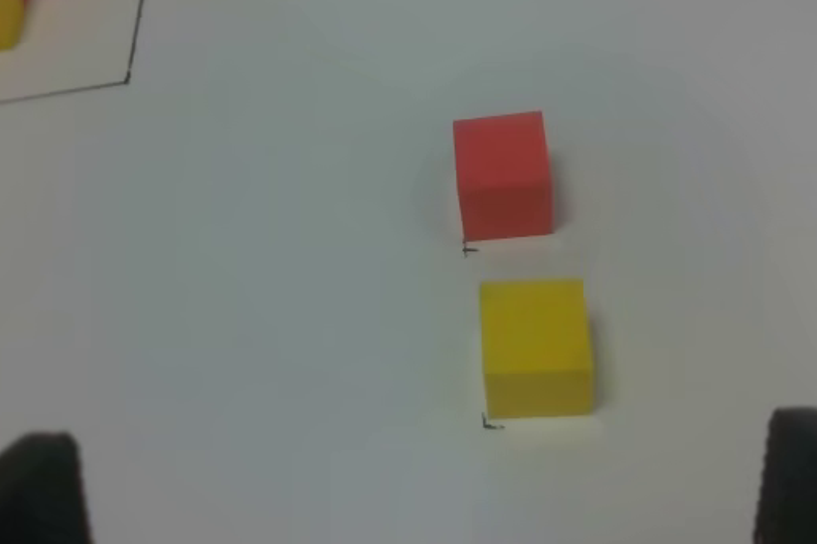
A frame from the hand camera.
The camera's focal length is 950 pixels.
To grasp the loose red cube seen at (x=506, y=174), the gripper must open about 0.039 meters.
Looking through the camera, the loose red cube seen at (x=506, y=174) is about 0.407 meters away.
